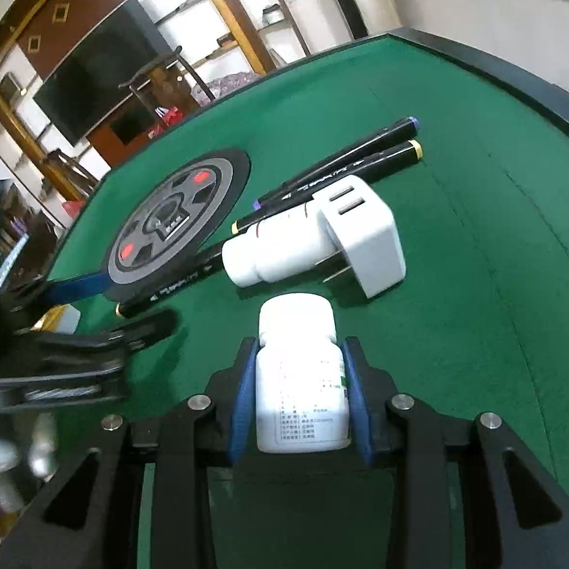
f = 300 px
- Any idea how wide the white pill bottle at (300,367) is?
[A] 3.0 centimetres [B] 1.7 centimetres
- A
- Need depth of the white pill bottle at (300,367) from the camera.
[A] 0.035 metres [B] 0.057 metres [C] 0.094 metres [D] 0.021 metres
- C
